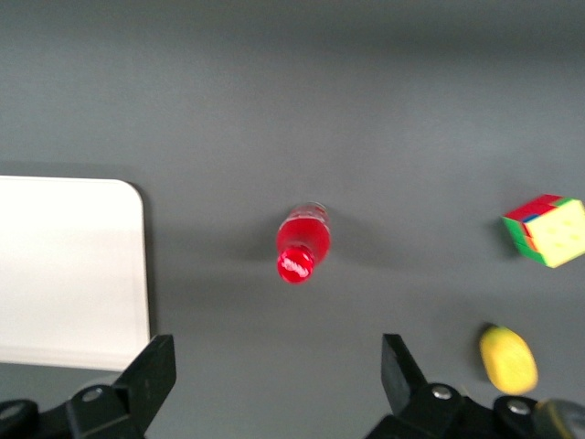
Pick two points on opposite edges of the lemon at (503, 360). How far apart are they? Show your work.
True span ≈ 5.7 cm
Edge pixels: (484, 367), (531, 352)
Span in the image = √((531 − 484)² + (367 − 352)²) = 49 px
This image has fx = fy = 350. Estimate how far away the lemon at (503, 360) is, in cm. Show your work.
Depth = focal length × true span / span in the image = 350 × 5.7 / 49 = 40.7 cm
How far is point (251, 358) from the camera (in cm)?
49.3
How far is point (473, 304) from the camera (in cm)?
45.8
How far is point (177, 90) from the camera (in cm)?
43.5
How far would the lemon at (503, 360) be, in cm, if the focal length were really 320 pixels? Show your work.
Depth = focal length × true span / span in the image = 320 × 5.7 / 49 = 37.2 cm
